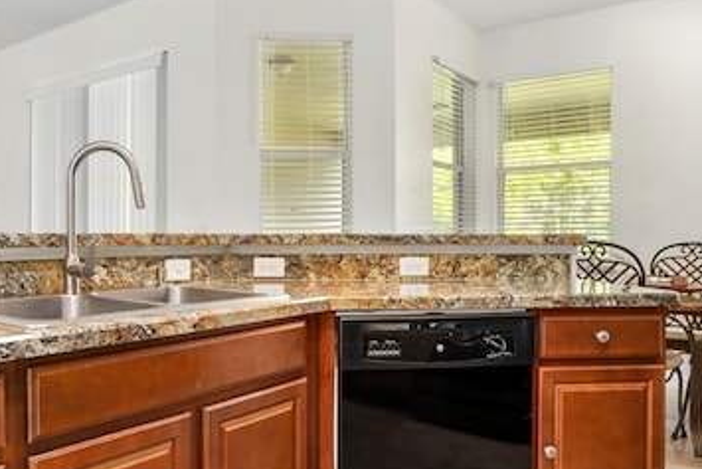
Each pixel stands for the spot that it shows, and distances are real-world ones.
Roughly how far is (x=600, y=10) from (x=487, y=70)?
0.83 m

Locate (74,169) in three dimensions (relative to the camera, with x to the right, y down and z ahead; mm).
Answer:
(-771, -183, 1701)

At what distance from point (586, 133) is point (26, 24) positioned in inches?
165

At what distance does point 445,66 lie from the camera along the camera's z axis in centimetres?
475

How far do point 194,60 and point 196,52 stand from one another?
5 centimetres

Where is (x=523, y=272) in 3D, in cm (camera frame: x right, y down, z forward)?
(65, 15, 265)

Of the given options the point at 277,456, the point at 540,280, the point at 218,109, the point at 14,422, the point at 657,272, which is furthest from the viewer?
the point at 657,272

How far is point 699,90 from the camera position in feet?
15.3

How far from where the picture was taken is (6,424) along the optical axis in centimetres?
104

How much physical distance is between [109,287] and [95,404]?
2.79ft

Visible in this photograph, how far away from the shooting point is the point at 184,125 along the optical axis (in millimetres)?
3907

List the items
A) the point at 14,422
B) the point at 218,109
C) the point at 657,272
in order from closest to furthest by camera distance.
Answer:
the point at 14,422 < the point at 218,109 < the point at 657,272

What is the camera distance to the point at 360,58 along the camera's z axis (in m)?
4.00

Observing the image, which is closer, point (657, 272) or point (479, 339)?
point (479, 339)

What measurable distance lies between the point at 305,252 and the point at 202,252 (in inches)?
15.7

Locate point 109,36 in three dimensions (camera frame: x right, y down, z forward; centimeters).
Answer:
(-168, -138, 432)

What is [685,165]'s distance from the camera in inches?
185

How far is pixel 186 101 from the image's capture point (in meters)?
3.88

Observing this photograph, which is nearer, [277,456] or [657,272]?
[277,456]

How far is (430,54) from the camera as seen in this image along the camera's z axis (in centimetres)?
452

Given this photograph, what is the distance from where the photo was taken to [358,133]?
4001 millimetres

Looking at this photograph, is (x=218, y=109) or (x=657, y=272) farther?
(x=657, y=272)

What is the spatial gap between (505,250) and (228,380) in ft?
4.82
